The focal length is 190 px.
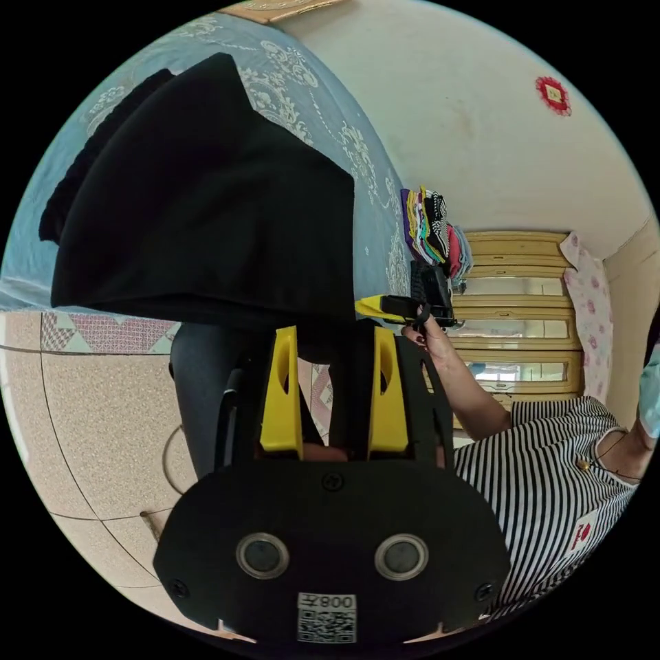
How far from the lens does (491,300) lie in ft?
4.49

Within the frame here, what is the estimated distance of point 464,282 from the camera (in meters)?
1.53

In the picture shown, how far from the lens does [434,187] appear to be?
1.03 m

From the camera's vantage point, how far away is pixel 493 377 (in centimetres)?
139.2

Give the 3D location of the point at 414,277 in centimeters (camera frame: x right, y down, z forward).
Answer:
(45.5, -33.6, 101.1)

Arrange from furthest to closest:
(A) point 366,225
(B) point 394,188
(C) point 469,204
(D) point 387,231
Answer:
(C) point 469,204
(B) point 394,188
(D) point 387,231
(A) point 366,225

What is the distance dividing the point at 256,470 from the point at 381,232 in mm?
713

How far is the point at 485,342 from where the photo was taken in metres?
1.41

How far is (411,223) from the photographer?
0.96 meters

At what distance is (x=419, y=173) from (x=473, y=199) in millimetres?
527

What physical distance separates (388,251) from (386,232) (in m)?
0.08

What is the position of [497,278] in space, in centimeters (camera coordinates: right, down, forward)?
(150.2, -53.3, 134.9)

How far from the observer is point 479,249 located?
1.40 metres

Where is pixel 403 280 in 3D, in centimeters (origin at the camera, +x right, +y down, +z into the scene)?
(31.9, -25.7, 83.5)

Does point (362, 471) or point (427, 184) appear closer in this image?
point (362, 471)

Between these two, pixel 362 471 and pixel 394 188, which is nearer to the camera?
pixel 362 471

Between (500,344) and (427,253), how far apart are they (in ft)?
3.60

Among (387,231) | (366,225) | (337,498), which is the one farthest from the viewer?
(387,231)

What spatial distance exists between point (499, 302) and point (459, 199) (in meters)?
0.94

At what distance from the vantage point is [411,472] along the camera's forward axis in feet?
0.15

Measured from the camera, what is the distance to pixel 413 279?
101.0cm

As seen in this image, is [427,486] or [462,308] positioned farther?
[462,308]

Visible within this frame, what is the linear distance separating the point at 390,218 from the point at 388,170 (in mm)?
397
